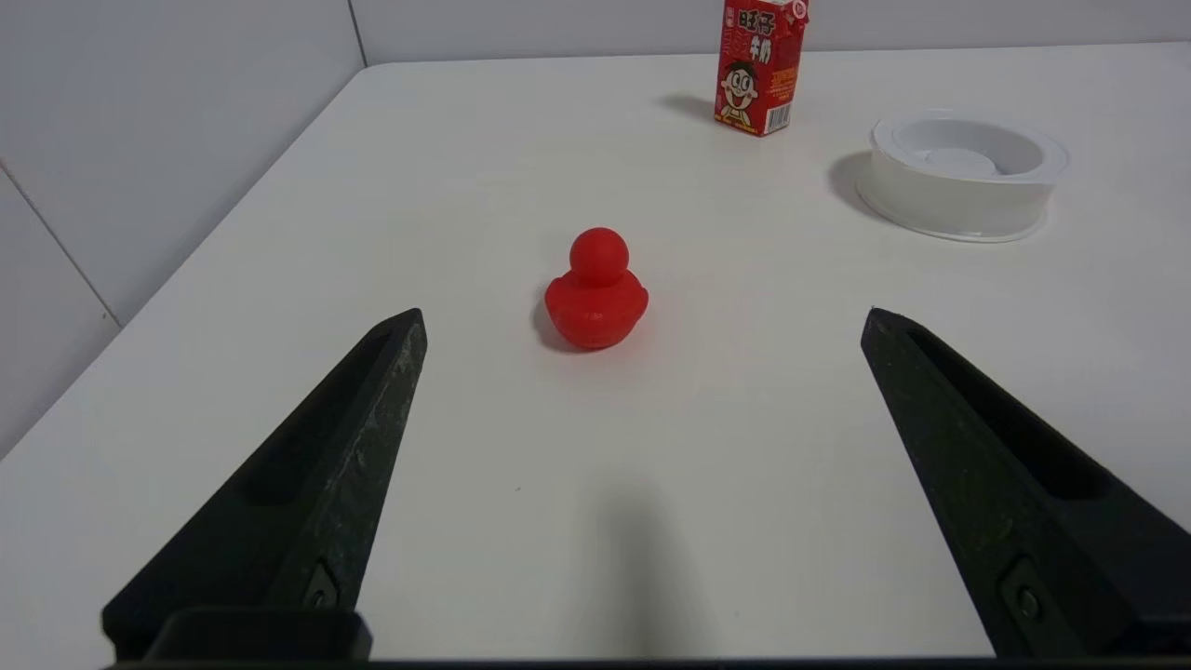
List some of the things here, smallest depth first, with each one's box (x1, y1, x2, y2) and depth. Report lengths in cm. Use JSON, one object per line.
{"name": "red rubber duck", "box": [544, 227, 649, 350], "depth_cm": 26.0}
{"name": "white round bowl", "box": [857, 110, 1069, 242], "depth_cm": 31.6}
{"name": "red milk carton", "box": [715, 0, 809, 136], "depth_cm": 39.8}

